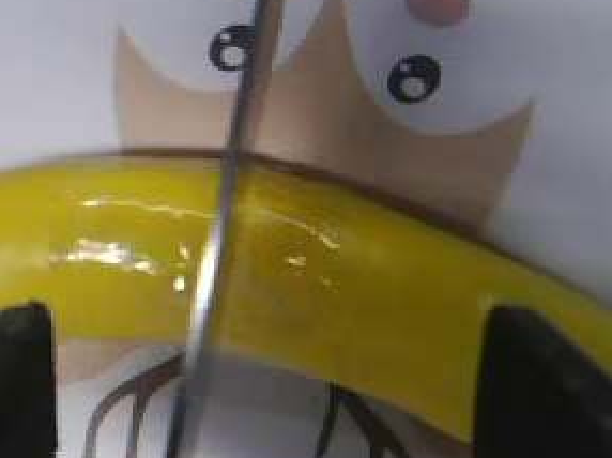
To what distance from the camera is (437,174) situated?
216mm

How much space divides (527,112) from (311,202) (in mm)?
52

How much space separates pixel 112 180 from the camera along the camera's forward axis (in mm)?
196

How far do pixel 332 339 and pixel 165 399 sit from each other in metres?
0.049

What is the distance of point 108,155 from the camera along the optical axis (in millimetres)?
216

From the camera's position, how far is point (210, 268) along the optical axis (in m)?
0.188

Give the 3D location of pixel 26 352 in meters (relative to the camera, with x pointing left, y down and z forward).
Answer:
(0.031, 0.013, 0.117)

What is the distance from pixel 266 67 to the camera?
0.215m

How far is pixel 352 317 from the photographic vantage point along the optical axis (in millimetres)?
189

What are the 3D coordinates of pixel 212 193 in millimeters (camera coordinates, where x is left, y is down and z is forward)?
(17, -6, 194)

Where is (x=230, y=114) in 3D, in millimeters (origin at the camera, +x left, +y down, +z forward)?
(16, -24, 216)

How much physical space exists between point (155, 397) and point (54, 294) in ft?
0.145

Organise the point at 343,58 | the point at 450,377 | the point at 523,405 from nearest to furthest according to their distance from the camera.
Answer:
the point at 523,405, the point at 450,377, the point at 343,58

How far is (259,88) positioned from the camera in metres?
0.215

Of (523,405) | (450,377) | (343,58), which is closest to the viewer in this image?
(523,405)

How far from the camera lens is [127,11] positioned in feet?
0.706

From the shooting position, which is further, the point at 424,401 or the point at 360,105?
the point at 360,105

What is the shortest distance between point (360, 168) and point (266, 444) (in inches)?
2.33

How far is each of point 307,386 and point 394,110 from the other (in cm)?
5.9

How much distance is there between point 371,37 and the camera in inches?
8.44

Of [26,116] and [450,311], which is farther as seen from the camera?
[26,116]

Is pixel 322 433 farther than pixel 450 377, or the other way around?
pixel 322 433

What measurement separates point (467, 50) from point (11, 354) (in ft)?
0.434
